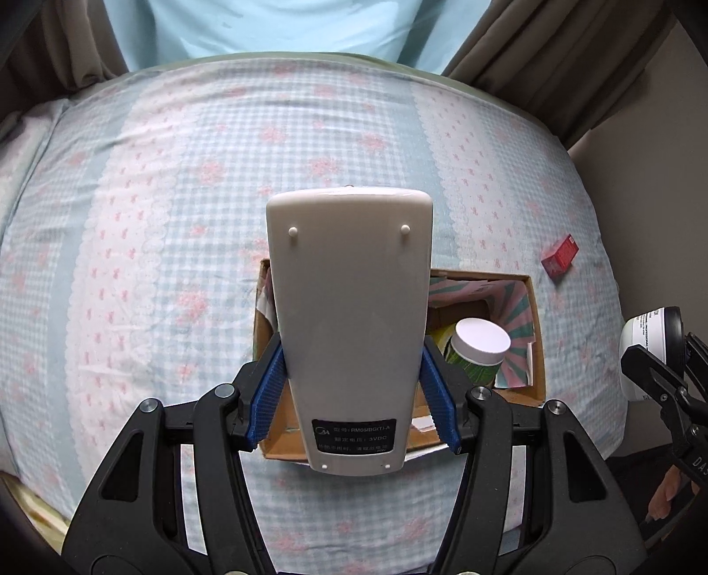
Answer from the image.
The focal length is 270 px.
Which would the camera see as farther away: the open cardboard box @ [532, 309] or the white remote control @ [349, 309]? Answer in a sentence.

Of the open cardboard box @ [532, 309] and the white remote control @ [349, 309], the more remote from the camera is the open cardboard box.

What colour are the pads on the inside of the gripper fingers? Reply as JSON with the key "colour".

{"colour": "blue"}

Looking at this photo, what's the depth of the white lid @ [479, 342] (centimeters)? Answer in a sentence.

The depth at the white lid @ [479, 342] is 27.5 centimeters.

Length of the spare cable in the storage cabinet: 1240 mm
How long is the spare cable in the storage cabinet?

The spare cable is 1240 mm long.

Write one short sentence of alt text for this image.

A two-fingered gripper holds a white device over an open cardboard box on a patterned bed cover.

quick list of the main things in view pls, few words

gripper, white device, cardboard box, lidded jar, small red box, white bottle, patterned fabric, curtains

